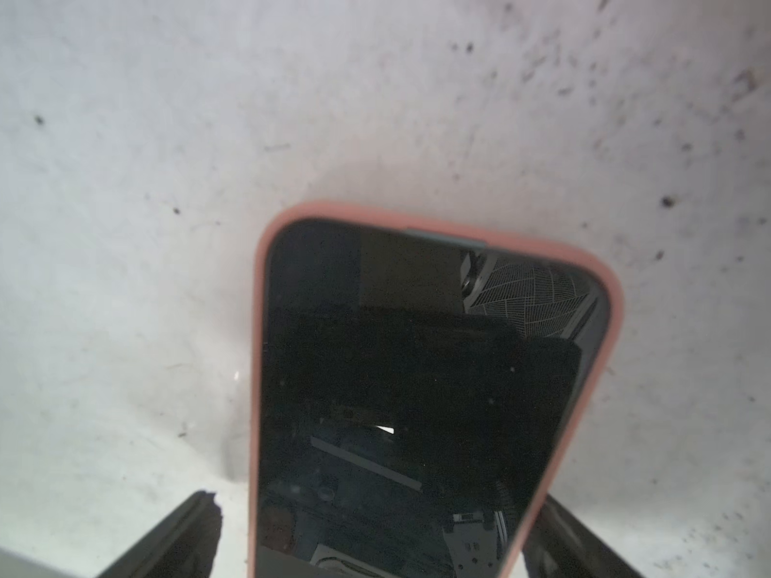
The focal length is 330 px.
(1) Gripper needs to face the phone. What's the shift across and up/down (cm)? Just the number. Count right and up as positive.
Solution: [1.0, 3.8]
